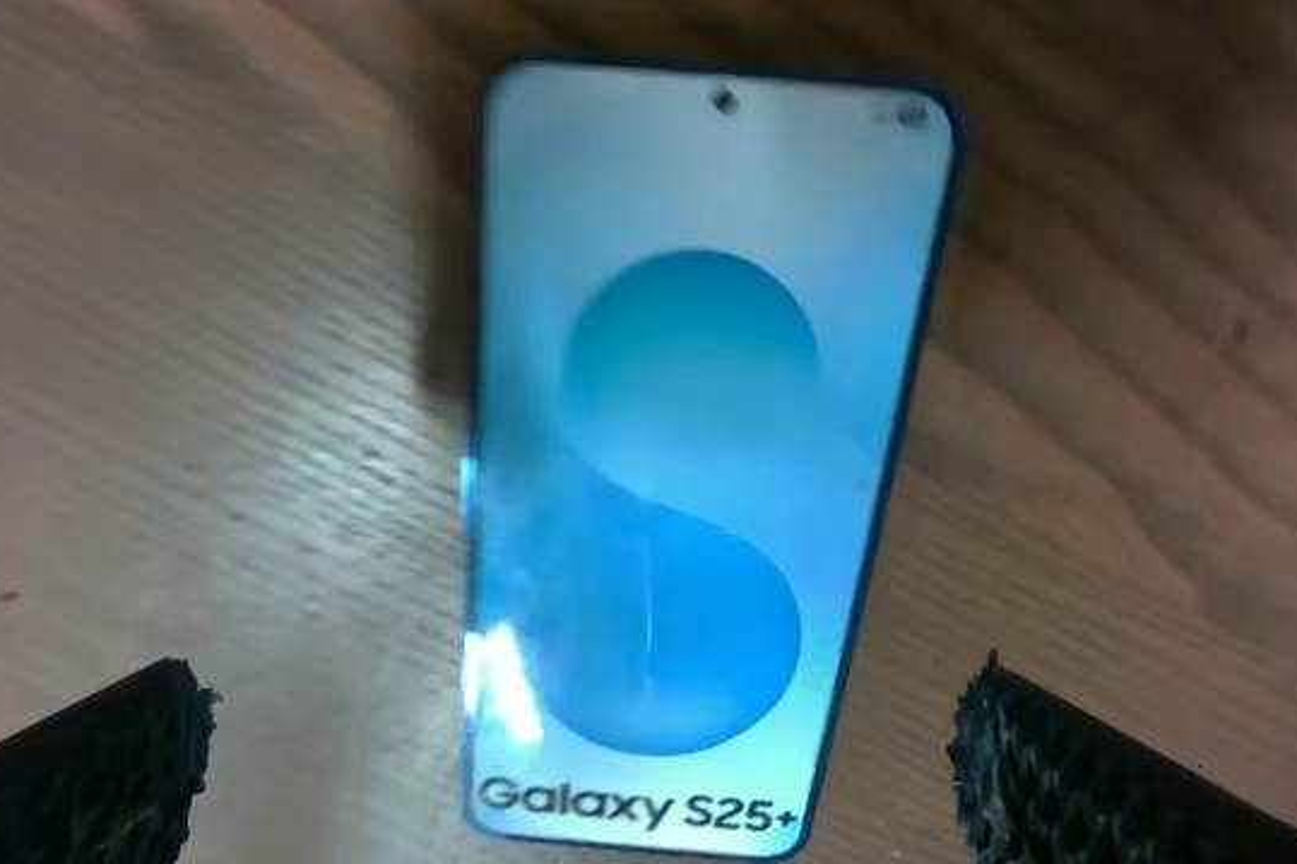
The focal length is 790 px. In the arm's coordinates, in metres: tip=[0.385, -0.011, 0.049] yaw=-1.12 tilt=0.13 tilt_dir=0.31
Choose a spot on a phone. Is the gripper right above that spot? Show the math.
Phone: at (713, 203)
Where the gripper would land: (579, 528)
Offset right in the picture ≈ 0.020 m
Offset up in the picture ≈ 0.057 m
Picture right, in the arm's axes = (cos(yaw), sin(yaw)) = (cos(-1.12), sin(-1.12)) = (0.436, -0.900)
Picture up, in the arm's axes = (-sin(yaw), cos(yaw)) = (0.900, 0.436)
Move = offset right * picture right + offset up * picture up = 0.020 * (0.436, -0.900) + 0.057 * (0.900, 0.436) = (0.060, 0.007) m
New position = tip + move = (0.385, -0.011) + (0.060, 0.007) = (0.445, -0.004) m
Distance to move = sqrt(0.060^2 + 0.007^2) = 0.060 m
Lined up (within 0.02 m)? 0.060 >= 0.02, so no
